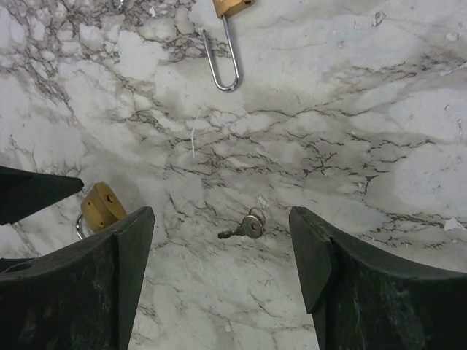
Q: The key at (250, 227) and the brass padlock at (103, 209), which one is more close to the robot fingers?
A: the key
